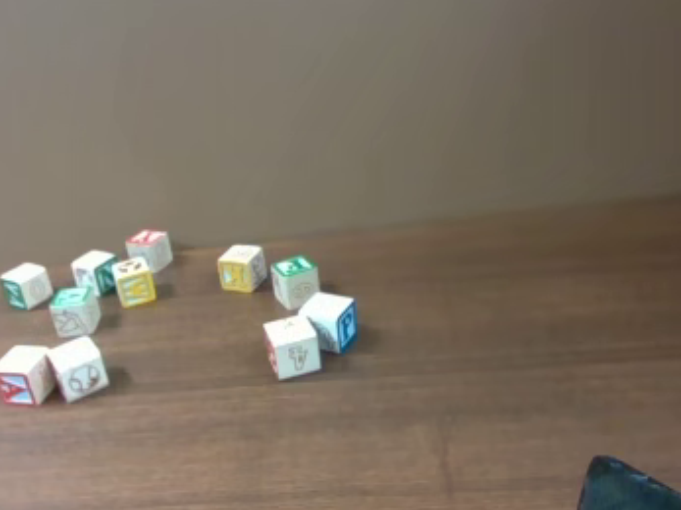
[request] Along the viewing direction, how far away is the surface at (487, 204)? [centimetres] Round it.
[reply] 64 centimetres
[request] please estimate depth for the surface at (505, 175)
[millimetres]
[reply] 630 millimetres
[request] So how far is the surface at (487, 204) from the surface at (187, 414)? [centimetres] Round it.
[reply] 37 centimetres
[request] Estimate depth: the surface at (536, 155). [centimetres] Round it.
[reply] 62 centimetres
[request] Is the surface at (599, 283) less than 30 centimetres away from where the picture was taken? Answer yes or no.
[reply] no
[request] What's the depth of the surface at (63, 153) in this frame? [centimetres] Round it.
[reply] 58 centimetres
